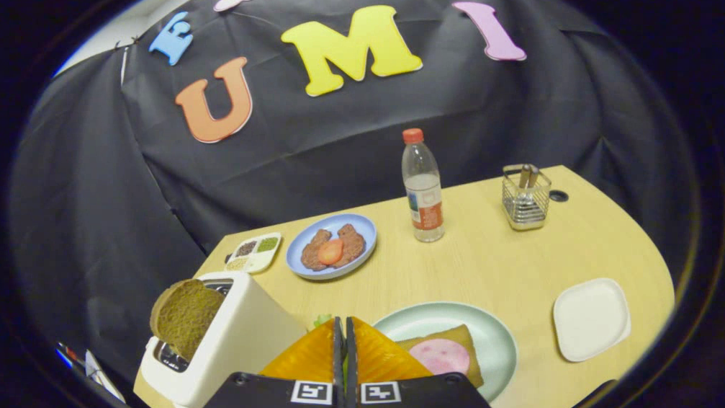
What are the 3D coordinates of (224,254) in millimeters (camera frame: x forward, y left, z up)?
(613, 426, -172)

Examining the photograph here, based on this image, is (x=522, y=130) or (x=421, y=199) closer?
(x=421, y=199)

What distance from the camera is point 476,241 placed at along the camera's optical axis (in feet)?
1.305

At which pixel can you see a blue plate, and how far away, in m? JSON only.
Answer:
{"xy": [366, 233], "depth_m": 0.504}

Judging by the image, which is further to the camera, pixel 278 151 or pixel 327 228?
pixel 278 151

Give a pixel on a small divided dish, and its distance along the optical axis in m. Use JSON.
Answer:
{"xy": [253, 252], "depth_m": 0.550}

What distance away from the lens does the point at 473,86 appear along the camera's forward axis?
0.559 meters

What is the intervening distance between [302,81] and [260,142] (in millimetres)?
269

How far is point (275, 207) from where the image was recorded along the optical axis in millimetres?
804

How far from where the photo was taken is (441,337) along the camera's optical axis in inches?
8.73

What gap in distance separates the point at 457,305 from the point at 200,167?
0.906 metres

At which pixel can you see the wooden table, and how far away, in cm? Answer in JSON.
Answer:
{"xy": [494, 265], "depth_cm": 33.1}

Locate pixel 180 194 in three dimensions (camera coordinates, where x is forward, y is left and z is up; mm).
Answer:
(727, 736, 59)

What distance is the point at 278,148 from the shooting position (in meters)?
0.706

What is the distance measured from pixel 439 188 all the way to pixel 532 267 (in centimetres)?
23.1

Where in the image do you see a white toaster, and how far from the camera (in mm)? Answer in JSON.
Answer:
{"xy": [242, 337], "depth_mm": 167}

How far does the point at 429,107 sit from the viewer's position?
0.618 m

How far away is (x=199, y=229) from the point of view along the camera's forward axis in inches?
31.98

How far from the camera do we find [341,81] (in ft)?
2.000

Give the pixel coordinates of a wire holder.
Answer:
[525, 200]

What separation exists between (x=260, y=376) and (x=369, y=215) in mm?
538

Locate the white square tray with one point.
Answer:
[592, 318]

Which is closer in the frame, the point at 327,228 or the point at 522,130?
the point at 327,228
